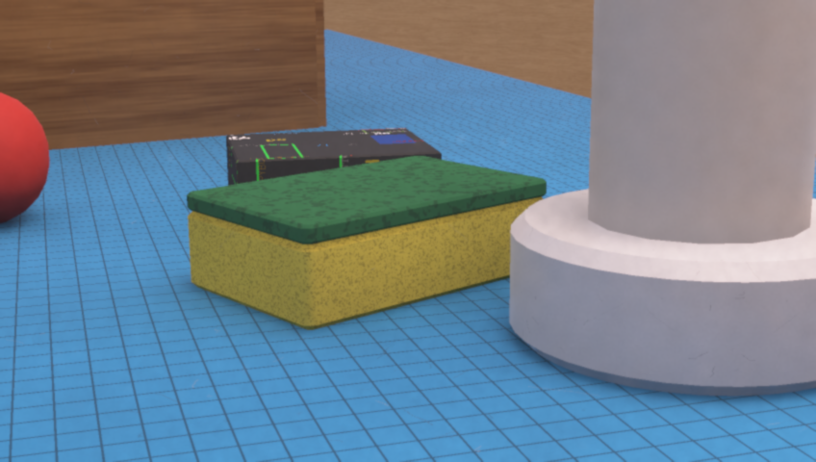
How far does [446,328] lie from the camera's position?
35.2 cm

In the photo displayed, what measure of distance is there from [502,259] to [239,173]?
5.14 inches

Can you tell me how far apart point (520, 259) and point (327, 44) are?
110.8 centimetres

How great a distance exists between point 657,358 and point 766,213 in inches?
1.95

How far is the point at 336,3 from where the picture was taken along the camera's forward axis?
4338 mm

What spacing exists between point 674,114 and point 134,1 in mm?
451

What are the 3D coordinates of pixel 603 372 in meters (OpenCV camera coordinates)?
(0.051, 0.036, 0.303)

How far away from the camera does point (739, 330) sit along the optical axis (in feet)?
0.95

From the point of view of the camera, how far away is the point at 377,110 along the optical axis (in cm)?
83.0

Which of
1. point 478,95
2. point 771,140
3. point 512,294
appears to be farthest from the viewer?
point 478,95

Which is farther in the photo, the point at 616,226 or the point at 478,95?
the point at 478,95

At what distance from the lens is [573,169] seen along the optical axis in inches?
23.69

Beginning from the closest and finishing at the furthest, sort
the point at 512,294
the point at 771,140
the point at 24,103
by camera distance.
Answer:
the point at 771,140 < the point at 512,294 < the point at 24,103

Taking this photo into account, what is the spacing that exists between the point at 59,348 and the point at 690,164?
183mm

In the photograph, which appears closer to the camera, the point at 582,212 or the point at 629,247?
the point at 629,247

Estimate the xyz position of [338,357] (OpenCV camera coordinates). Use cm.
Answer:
(-1.9, 3.5, 32.8)

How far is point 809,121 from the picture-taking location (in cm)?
31.2

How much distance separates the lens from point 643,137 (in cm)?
30.9

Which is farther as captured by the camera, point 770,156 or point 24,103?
point 24,103

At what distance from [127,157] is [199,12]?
10.7 centimetres

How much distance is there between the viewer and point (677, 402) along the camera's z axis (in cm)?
29.3

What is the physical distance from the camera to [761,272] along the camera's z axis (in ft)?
0.94

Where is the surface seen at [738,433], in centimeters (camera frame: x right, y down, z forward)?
(7.7, 4.7, 27.4)
